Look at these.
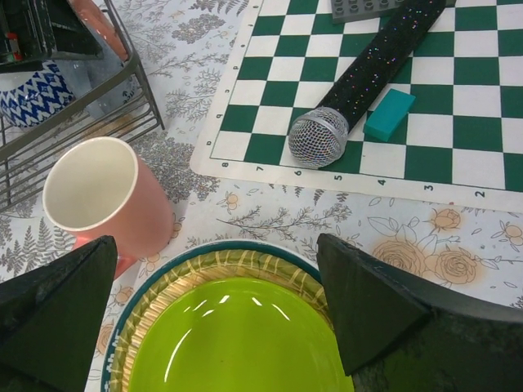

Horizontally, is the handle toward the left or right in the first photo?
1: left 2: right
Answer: 1
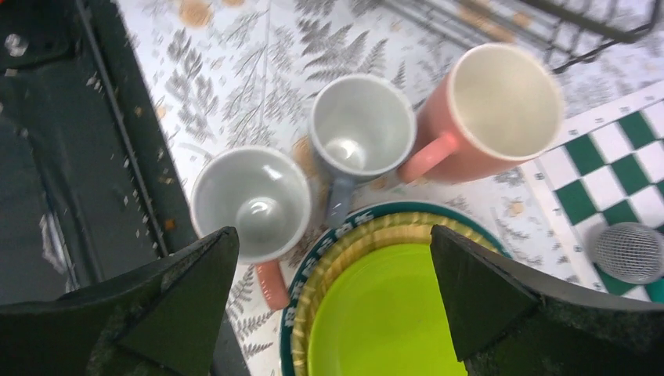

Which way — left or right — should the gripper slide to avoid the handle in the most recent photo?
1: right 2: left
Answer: 2
